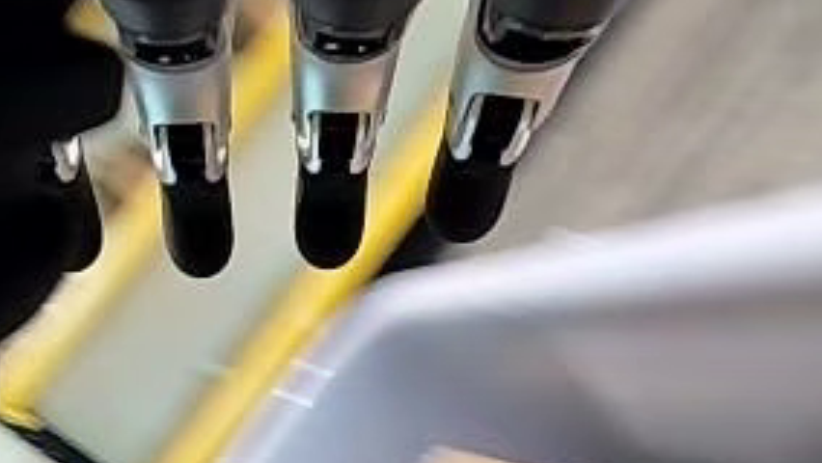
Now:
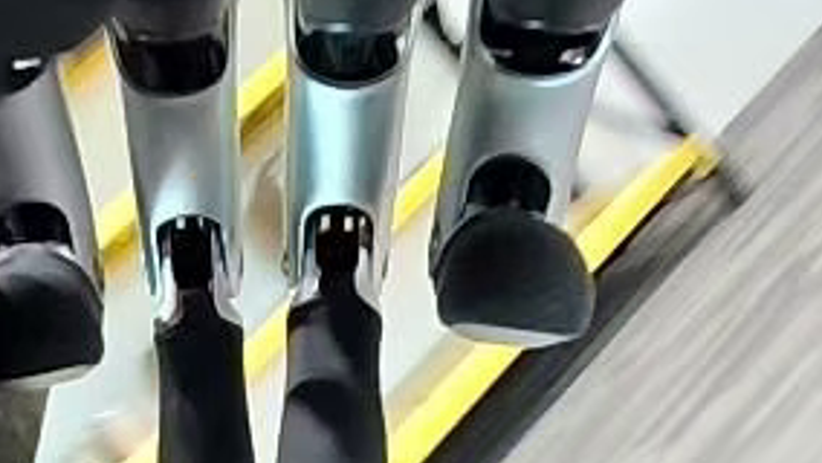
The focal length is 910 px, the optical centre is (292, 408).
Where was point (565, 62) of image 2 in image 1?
on the gripper
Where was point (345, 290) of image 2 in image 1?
moved
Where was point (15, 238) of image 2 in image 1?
moved
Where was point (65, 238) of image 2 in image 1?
on the gripper
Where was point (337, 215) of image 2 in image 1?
moved
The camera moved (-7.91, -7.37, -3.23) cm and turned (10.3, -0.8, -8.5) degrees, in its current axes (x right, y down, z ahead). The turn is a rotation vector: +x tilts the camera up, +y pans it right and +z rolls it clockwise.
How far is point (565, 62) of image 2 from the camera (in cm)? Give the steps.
In image 1: it moves with the camera, so can't triangulate
Depth by eye ≈ 10.7 cm
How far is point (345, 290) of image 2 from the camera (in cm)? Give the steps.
In image 1: it moved, so can't triangulate
Depth by eye ≈ 14.6 cm
